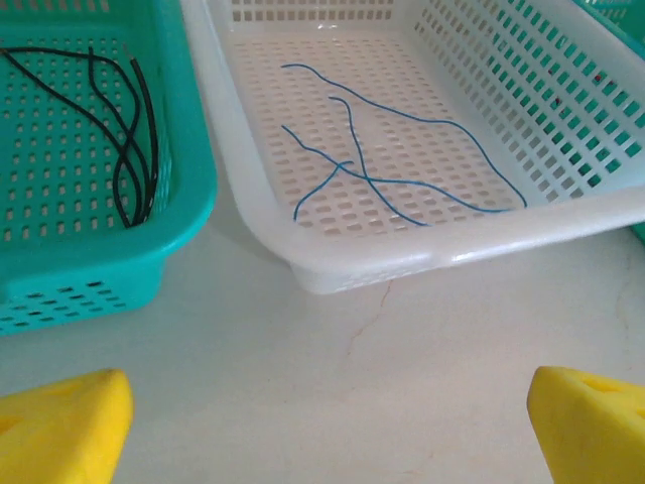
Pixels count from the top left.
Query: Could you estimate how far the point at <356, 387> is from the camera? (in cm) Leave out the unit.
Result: 21.1
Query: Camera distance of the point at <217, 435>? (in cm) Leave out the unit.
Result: 18.8
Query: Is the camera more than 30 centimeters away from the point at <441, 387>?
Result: Nope
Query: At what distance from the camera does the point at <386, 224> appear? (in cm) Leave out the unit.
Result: 26.8
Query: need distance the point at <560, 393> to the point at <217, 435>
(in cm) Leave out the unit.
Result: 15.8
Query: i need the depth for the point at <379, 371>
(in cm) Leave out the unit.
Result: 21.7
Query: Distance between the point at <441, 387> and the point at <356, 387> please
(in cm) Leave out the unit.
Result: 4.8
